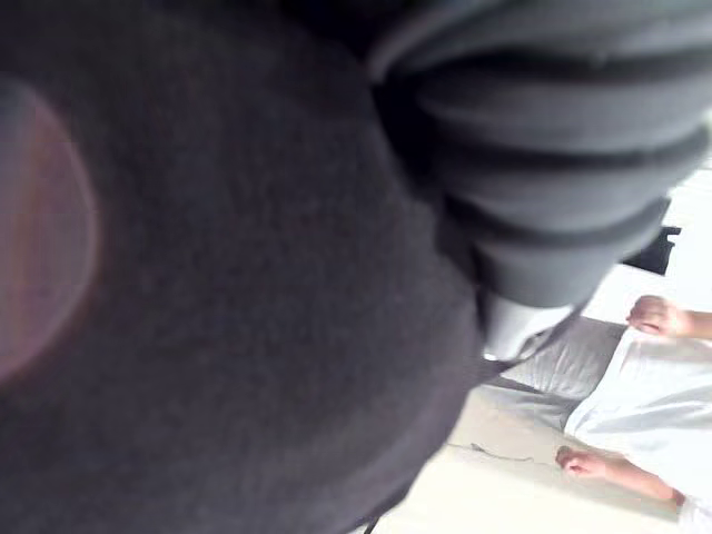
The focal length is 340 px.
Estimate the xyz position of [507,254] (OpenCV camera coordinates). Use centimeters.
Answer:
(2.7, -0.4, 6.5)

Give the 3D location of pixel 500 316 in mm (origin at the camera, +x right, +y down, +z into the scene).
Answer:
(31, 9, 79)

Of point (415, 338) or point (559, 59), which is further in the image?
point (415, 338)

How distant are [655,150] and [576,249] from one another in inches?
0.72

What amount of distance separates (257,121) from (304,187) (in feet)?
0.043

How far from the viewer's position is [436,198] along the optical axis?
68 mm

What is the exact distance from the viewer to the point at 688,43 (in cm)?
4.0

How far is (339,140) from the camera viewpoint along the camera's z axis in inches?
2.38

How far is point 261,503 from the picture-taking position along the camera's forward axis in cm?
6.2

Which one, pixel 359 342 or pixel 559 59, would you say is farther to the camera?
pixel 359 342

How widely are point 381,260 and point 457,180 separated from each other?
0.020 m

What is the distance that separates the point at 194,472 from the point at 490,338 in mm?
69

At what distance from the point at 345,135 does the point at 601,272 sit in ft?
0.179

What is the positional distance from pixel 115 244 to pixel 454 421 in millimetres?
82

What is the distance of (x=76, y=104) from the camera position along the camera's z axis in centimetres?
5.0

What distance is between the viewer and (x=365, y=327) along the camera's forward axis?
6.4 centimetres

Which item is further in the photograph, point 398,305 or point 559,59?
point 398,305

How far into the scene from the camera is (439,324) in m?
0.073

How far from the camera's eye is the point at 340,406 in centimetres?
6.4

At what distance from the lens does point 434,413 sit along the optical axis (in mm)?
79

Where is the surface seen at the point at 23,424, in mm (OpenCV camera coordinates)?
(-52, 23, 50)
